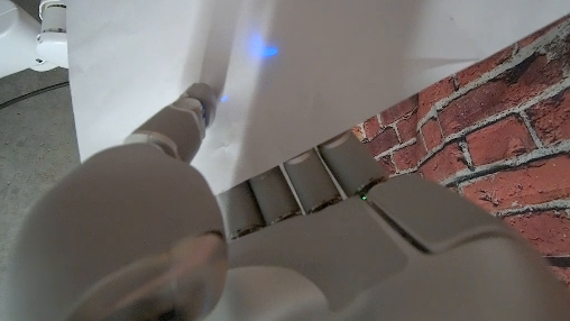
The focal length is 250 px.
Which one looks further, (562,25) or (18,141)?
(18,141)

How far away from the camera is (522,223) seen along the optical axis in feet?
1.376

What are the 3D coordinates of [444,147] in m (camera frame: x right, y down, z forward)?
(0.328, -0.025, 0.534)

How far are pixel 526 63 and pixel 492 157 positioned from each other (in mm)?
141

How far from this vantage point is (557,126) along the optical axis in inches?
14.70

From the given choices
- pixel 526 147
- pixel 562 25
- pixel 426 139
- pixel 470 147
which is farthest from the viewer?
pixel 426 139

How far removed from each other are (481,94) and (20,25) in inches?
27.61

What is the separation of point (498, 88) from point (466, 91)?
0.179 feet

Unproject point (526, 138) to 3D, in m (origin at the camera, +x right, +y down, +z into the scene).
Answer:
(0.372, -0.031, 0.406)

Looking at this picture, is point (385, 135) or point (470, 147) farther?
point (385, 135)

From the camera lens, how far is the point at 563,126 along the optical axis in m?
0.367

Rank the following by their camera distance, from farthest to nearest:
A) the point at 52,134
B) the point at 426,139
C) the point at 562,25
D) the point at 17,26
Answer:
the point at 52,134 → the point at 426,139 → the point at 562,25 → the point at 17,26

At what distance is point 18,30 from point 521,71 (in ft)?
2.321

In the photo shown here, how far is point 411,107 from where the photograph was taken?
68.5 centimetres

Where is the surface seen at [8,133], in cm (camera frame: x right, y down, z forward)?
(-79.3, -7.3, 66.6)

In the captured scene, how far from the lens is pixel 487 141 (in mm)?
455

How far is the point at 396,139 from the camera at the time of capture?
768mm

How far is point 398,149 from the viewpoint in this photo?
0.764 meters

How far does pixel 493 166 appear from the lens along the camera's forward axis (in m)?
0.449

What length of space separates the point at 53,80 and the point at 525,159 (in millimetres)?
1142

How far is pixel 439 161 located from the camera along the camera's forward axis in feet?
1.879

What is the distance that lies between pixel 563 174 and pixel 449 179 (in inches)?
6.84

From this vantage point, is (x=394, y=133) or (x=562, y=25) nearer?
(x=562, y=25)
